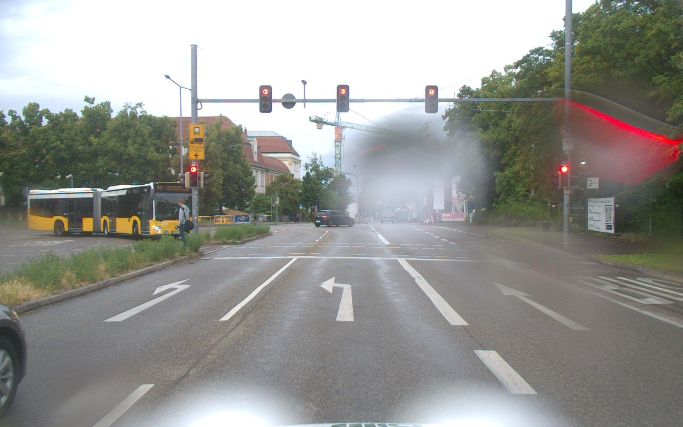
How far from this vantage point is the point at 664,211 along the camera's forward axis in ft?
79.1

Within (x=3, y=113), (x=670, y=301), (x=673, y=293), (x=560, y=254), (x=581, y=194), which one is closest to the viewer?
(x=670, y=301)

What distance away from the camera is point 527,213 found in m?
48.4

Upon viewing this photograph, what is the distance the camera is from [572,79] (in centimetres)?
2471

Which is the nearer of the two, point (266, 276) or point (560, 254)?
point (266, 276)

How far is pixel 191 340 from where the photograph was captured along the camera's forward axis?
6676mm

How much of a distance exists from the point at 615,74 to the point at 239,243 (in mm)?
17405

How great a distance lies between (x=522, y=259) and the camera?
18.2 metres

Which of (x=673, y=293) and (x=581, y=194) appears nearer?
(x=673, y=293)

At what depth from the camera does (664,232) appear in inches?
940

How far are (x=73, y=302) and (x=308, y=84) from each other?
15.0m

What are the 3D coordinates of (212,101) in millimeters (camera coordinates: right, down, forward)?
(-5424, -4195, 23232)

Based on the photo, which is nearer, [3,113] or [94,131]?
[3,113]

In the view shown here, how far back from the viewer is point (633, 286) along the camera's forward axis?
1222 cm

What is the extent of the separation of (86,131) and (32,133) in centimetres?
642

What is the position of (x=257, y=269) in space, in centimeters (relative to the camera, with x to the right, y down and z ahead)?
(-230, 144, 1467)

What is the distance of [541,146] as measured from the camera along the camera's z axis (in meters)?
32.4

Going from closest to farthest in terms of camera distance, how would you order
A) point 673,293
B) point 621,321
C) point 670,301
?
point 621,321 < point 670,301 < point 673,293

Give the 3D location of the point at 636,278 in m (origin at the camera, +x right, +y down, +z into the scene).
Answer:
(6.85, 1.55, 13.60)

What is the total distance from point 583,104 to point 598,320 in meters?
19.9

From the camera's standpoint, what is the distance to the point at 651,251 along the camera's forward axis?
2030 cm

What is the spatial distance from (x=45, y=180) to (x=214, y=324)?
74.9 meters

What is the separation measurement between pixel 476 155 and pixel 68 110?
158 ft
